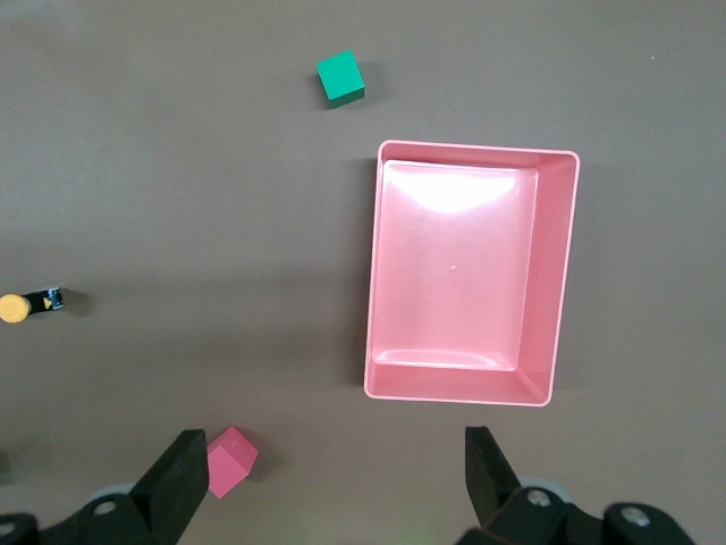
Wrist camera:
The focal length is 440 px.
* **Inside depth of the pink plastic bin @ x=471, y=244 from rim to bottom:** 94 millimetres
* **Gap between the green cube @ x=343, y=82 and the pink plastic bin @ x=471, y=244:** 78 millimetres
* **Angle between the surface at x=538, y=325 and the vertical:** 4°
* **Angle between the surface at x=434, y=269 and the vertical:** 90°
